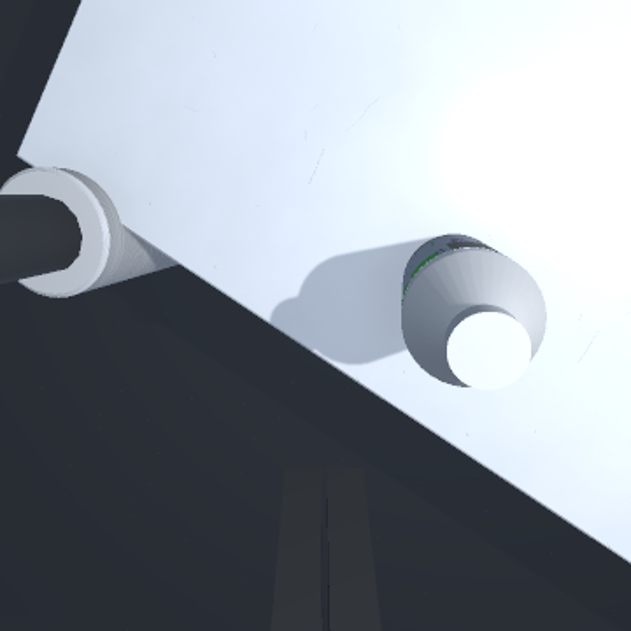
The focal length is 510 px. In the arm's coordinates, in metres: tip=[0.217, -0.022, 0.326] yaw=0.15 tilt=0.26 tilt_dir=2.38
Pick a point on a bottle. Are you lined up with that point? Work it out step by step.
Bottle: pixel (477, 330)
Spot straight below the gripper: (383, 285)
Gap right in the picture ≈ 0.041 m
Gap up in the picture ≈ 0.010 m (measured parallel to the ground, though from here the point appears below the landing spot)
Picture right, in the arm's axes = (cos(yaw), sin(yaw)) = (cos(0.15), sin(0.15)) = (0.989, 0.149)
Picture up, in the arm's axes = (-sin(yaw), cos(yaw)) = (-0.149, 0.989)
Move = gap right × picture right + gap up × picture up = 0.041 × (0.989, 0.149) + 0.010 × (-0.149, 0.989) = (0.039, 0.016) m
New position = tip + move = (0.217, -0.022) + (0.039, 0.016) = (0.256, -0.006) m
Length of the move = √(0.039² + 0.016²) = 0.042 m
Lined up (within 0.02 m)? 0.042 ≥ 0.02, so no
